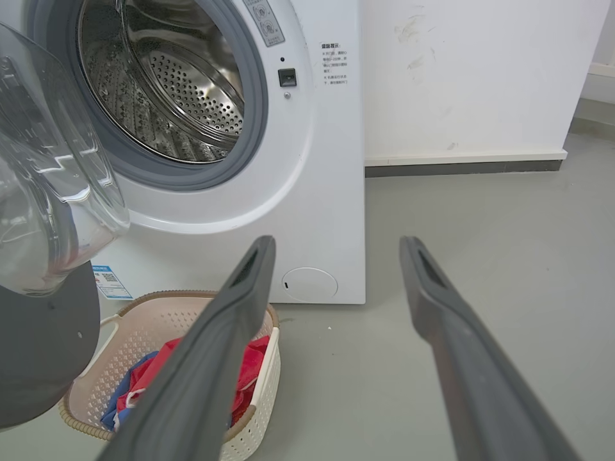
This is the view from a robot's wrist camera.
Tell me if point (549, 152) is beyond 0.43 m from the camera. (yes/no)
yes
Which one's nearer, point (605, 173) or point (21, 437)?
point (21, 437)
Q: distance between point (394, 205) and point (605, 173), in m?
about 0.729 m
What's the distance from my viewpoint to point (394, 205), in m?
about 0.993 m
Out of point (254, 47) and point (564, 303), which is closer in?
point (254, 47)
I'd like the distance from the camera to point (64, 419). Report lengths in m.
about 0.438 m
